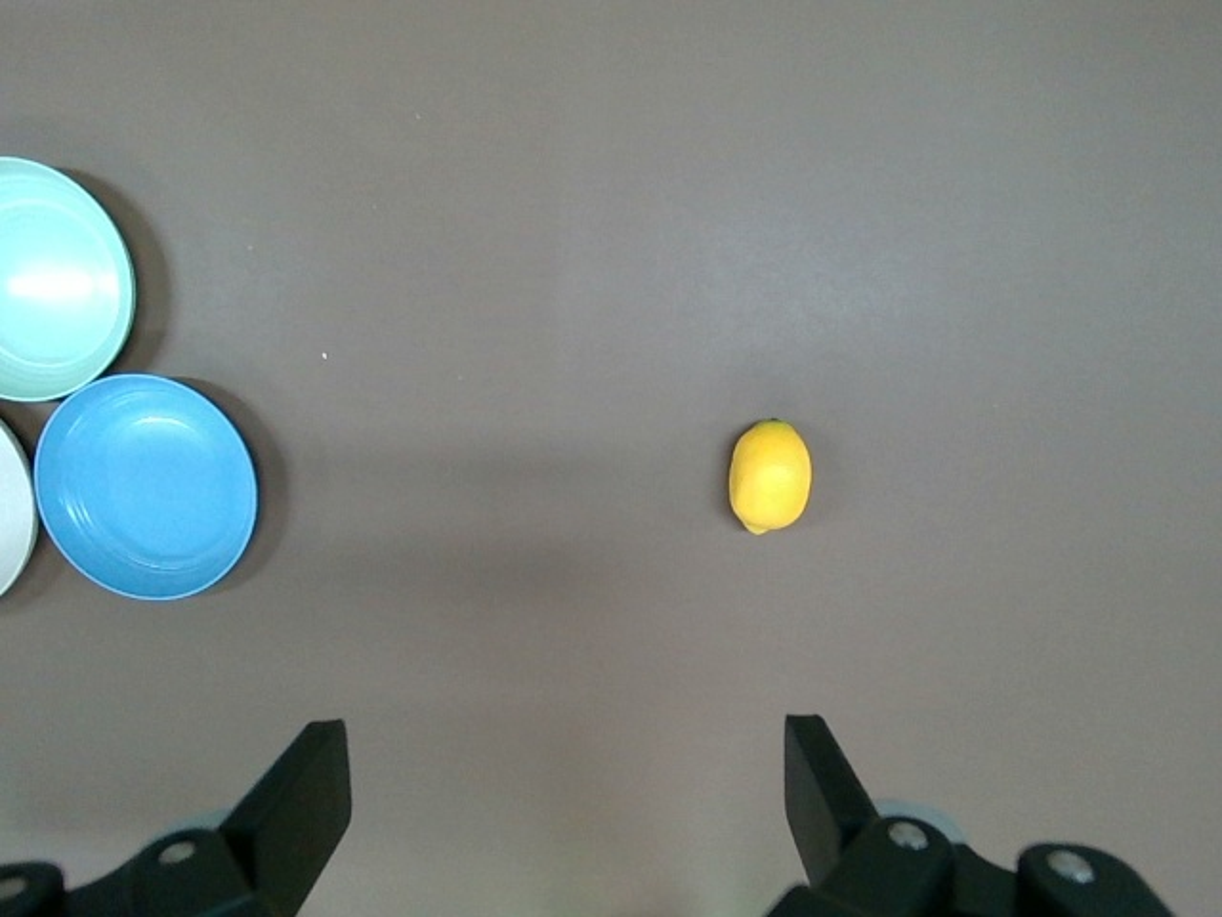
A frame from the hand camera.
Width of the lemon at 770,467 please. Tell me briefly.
Side to side, the width of the lemon at 770,467 is about 6.3 cm.
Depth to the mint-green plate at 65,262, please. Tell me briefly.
Seen from the camera, the mint-green plate at 65,262 lies at a depth of 61.8 cm.
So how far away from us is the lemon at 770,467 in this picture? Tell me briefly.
The lemon at 770,467 has a depth from the camera of 56.2 cm.
